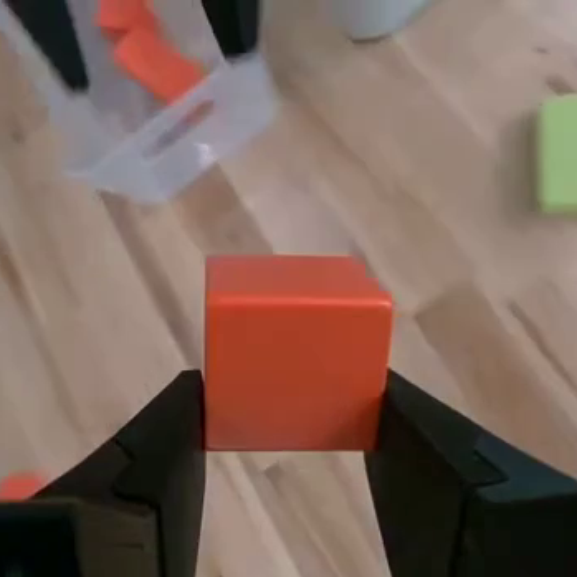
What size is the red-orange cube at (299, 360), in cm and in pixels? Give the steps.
Real size ≈ 3.7 cm
Endpoints: (299, 257), (299, 450)
Apparent size = 450 - 257 = 193 px
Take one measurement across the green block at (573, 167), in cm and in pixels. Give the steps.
Real size ≈ 6.4 cm
Endpoints: (573, 95), (573, 212)
Apparent size = 212 - 95 = 117 px
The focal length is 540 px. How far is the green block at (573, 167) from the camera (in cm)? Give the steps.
Depth = focal length * real size / apparent size = 540 * 6.4 / 117 = 29.5 cm
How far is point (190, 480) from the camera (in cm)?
8.4
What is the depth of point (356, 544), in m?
0.297
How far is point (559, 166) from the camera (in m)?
0.277
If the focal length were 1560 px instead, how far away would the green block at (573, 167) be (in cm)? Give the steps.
Depth = focal length * real size / apparent size = 1560 * 6.4 / 117 = 85.3 cm
